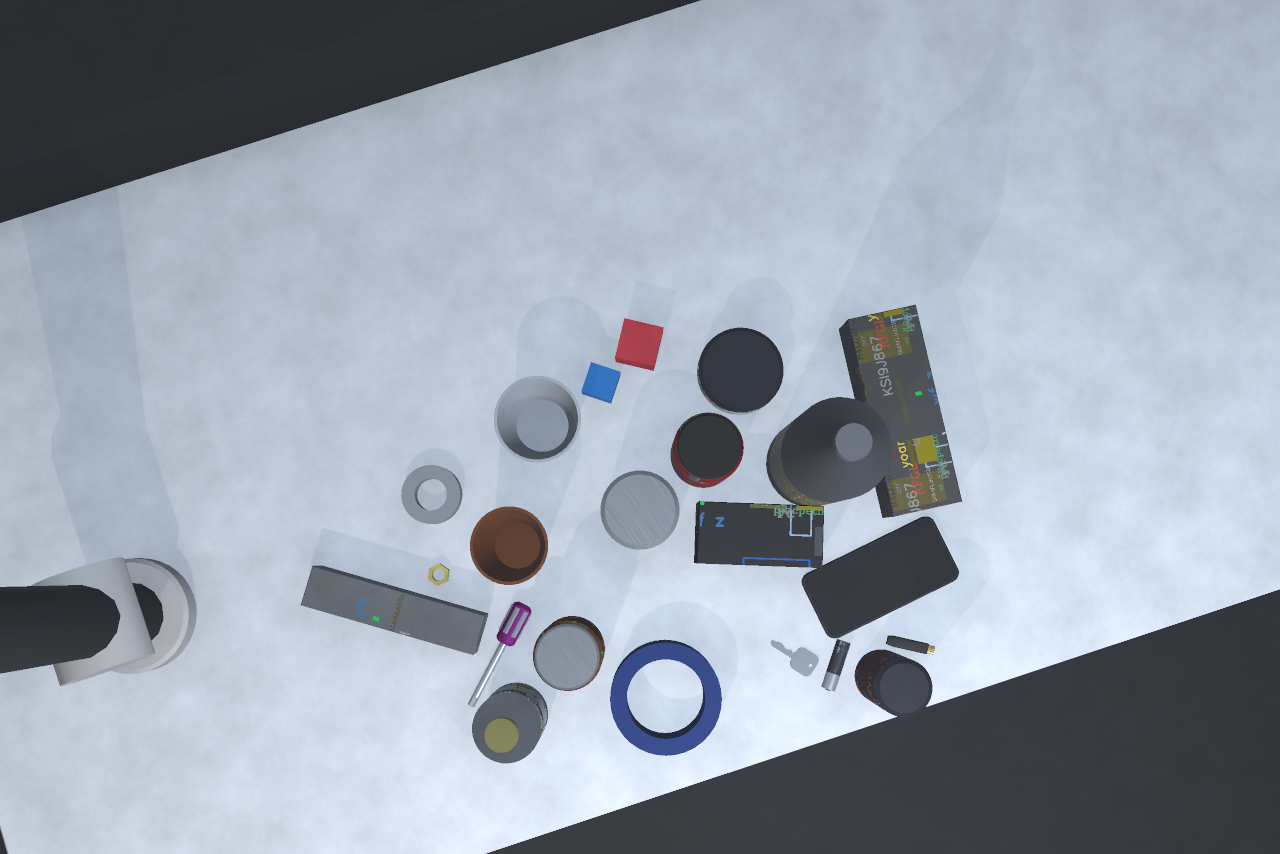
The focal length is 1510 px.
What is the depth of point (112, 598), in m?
1.350
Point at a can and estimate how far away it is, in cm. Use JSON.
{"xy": [639, 510], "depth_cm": 141.1}
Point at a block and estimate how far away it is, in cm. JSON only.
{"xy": [639, 344], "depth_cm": 149.4}
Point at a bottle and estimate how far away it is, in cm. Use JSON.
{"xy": [830, 453], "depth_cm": 124.2}
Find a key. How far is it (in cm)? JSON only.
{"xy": [799, 658], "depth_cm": 150.6}
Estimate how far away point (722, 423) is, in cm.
138.9
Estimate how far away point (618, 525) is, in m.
1.410
